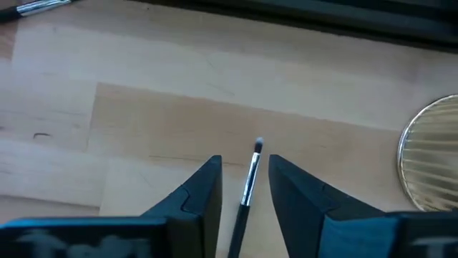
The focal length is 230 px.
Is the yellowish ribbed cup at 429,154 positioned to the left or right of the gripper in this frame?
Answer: right
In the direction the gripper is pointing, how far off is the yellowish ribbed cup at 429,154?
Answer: about 15mm
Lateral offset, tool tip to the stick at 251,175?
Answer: right 3mm
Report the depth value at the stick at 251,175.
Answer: about 131mm
